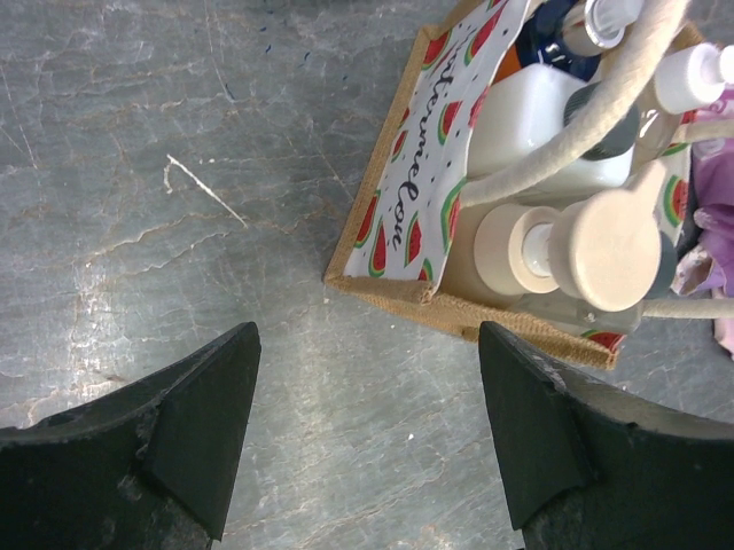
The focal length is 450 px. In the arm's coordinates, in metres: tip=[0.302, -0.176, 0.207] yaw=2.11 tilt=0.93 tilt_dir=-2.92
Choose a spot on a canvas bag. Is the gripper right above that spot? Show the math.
Canvas bag: pixel (406, 205)
Where the gripper would land: (270, 299)
Gap right in the image ~ 0.063 m
Gap up in the image ~ 0.059 m
Image right, in the arm's axes = (cos(yaw), sin(yaw)) = (cos(2.11), sin(2.11)) = (-0.513, 0.858)
Image up, in the arm's axes = (-sin(yaw), cos(yaw)) = (-0.858, -0.513)
Move = gap right * image right + gap up * image up = 0.063 * (-0.513, 0.858) + 0.059 * (-0.858, -0.513) = (-0.083, 0.024) m
Target = tip + move = (0.302, -0.176) + (-0.083, 0.024) = (0.219, -0.152) m
Distance to move = sqrt((-0.083)**2 + 0.024**2) = 0.086 m
Lined up (within 0.02 m)? 0.086 >= 0.02, so no
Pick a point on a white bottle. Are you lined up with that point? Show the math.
White bottle: pixel (523, 114)
Where the gripper would land: (270, 299)
Gap right in the image ~ 0.091 m
Gap up in the image ~ 0.094 m
Image right, in the arm's axes = (cos(yaw), sin(yaw)) = (cos(2.11), sin(2.11)) = (-0.513, 0.858)
Image up, in the arm's axes = (-sin(yaw), cos(yaw)) = (-0.858, -0.513)
Move = gap right * image right + gap up * image up = 0.091 * (-0.513, 0.858) + 0.094 * (-0.858, -0.513) = (-0.127, 0.030) m
Target = tip + move = (0.302, -0.176) + (-0.127, 0.030) = (0.175, -0.146) m
Distance to move = sqrt((-0.127)**2 + 0.030**2) = 0.130 m
Lined up (within 0.02 m)? 0.130 >= 0.02, so no
